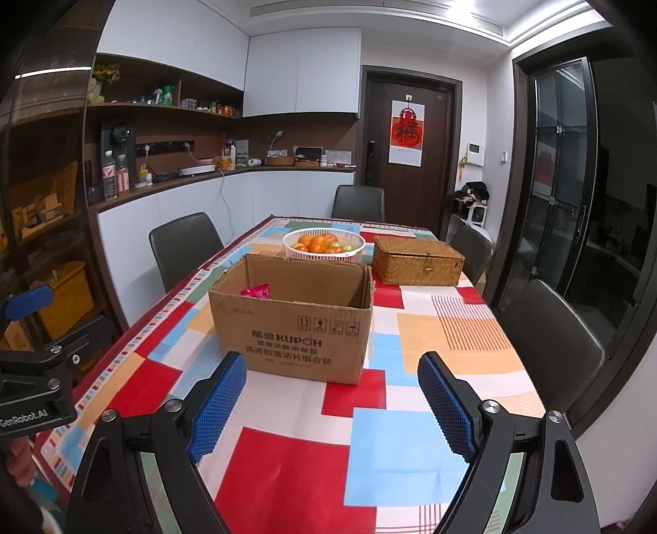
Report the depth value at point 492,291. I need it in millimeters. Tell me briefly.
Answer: 1865 mm or so.
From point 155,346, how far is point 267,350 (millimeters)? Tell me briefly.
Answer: approx 267 mm
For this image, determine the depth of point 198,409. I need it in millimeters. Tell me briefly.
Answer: 71 mm.
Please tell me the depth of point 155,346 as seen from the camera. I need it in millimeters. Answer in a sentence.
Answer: The depth is 410 mm.
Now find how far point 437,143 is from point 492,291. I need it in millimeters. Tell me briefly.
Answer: About 1513 mm apart.
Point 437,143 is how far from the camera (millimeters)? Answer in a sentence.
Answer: It's 2093 mm away.
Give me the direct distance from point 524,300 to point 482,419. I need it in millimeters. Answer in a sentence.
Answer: I'd say 688 mm.
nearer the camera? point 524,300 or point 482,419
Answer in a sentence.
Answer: Point 482,419 is closer to the camera.
